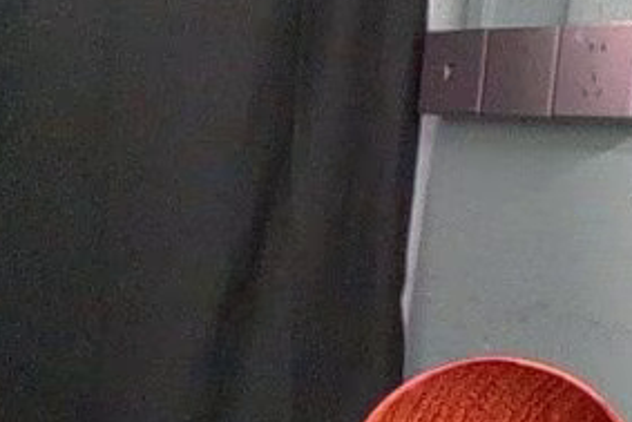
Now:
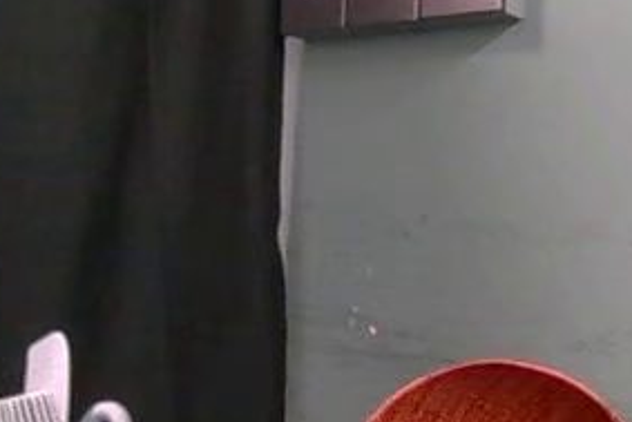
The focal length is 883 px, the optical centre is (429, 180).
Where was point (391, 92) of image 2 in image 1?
[519, 179]
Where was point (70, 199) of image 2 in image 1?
[214, 261]
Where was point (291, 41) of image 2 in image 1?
[427, 118]
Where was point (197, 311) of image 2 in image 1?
[321, 370]
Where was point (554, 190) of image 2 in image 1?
out of view
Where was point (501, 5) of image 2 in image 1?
out of view
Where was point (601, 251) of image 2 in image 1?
out of view
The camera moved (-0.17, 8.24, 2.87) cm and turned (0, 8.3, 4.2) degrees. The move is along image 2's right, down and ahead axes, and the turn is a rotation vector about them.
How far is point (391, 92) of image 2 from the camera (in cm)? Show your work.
Same point in image 1: (519, 179)
Lens distortion: small
With the camera's turn undone = (519, 179) rotated by (0, -8.3, -4.2) degrees = (391, 177)
Shift in y = 177 - 92 = 85 px
Pixels from centre = 177 - 180 = -3 px
Depth = (focal length * move down - pixels from centre * move ahead) / shift = (883 * 8.24 - (-3) * 2.87) / 85 = (7275.92 - (-8.61)) / 85 = 7284.53 / 85 = 85.7 cm
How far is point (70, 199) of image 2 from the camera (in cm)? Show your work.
Same point in image 1: (214, 261)
Lens distortion: small
With the camera's turn undone = (214, 261) rotated by (0, -8.3, -4.2) degrees = (80, 286)
Shift in y = 286 - 199 = 87 px
Pixels from centre = 286 - 180 = 106 px
Depth = (focal length * move down - pixels from centre * move ahead) / shift = (883 * 8.24 - 106 * 2.87) / 87 = (7275.92 - 304.22) / 87 = 6971.7 / 87 = 80.1 cm
